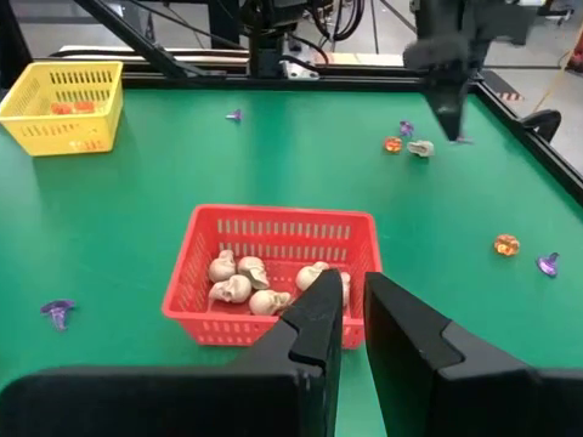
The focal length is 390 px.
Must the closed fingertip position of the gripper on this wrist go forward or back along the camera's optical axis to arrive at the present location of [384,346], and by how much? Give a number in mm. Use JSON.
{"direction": "back", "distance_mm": 26}

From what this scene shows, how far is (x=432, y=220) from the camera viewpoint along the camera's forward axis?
16.90 inches

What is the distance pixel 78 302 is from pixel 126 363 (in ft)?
0.248

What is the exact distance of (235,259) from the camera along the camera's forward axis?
1.203 feet

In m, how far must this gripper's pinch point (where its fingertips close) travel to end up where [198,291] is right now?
0.236

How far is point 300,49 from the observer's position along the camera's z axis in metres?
0.707

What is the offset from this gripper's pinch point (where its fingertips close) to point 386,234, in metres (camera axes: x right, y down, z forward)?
(0.083, -0.002, 0.300)

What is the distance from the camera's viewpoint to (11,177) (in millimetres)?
448

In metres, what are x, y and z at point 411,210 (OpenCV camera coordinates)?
(0.136, -0.009, 0.440)

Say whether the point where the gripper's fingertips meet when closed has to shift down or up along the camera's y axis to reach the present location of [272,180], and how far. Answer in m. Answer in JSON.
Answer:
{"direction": "up", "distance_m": 0.064}

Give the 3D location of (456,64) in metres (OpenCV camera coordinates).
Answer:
(0.159, -0.149, 0.371)

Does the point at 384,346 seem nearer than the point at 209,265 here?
Yes

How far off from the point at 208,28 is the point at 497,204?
88.1 cm

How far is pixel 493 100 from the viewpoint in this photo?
0.634 meters

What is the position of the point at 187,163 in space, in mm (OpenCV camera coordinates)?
(-125, -67, 488)

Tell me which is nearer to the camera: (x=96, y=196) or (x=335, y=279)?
(x=335, y=279)

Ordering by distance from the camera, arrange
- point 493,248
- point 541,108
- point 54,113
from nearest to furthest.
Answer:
point 493,248
point 54,113
point 541,108

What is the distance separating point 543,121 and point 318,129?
335 mm

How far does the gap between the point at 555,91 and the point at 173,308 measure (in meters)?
3.381

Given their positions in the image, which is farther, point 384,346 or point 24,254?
point 24,254

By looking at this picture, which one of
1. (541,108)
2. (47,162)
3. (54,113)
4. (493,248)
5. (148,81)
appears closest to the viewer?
(493,248)

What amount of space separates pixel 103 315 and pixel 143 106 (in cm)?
36.5

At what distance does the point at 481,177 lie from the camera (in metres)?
0.494

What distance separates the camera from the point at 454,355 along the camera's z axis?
5.9 centimetres

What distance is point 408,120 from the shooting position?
0.602 metres

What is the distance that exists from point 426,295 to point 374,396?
0.368 ft

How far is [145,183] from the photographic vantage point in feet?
1.487
